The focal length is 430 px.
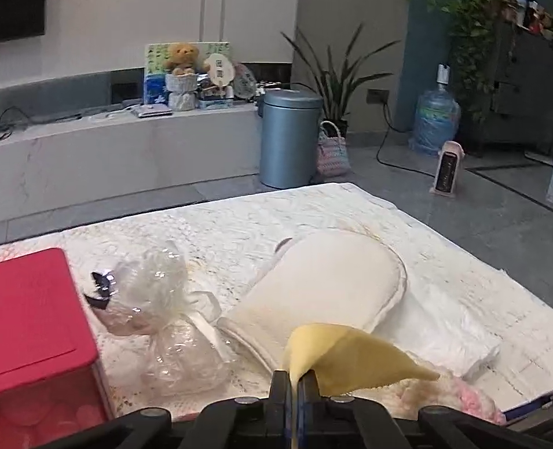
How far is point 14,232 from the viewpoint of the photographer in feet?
4.54

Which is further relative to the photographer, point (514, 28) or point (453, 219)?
point (514, 28)

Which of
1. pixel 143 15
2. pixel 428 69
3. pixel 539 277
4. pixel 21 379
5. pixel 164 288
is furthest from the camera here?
pixel 428 69

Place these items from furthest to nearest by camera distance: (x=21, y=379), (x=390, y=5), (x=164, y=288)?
(x=390, y=5)
(x=164, y=288)
(x=21, y=379)

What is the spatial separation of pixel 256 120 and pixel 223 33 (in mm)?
469

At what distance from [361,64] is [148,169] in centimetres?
134.9

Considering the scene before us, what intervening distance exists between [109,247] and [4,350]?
340 mm

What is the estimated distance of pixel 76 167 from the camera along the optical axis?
1551 millimetres

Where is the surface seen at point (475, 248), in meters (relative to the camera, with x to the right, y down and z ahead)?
(0.714, 0.073, 1.440)

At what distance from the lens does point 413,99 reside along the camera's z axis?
8.572 ft

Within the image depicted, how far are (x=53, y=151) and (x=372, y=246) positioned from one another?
1.48 m

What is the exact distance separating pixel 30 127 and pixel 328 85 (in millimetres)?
1403

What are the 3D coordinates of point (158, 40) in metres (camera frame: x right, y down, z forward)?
(-0.523, -0.825, 1.745)

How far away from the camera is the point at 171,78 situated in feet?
5.72

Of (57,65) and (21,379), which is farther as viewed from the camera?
(57,65)

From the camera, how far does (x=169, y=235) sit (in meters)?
0.53

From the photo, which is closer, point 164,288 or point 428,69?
point 164,288

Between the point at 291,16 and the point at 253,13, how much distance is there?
0.21 m

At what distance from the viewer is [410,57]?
2.46 m

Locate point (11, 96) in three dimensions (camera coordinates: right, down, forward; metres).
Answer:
(-1.113, -0.571, 1.520)

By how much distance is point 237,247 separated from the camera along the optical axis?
515 millimetres

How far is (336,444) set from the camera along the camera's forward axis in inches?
3.34

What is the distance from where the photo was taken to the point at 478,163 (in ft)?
8.32
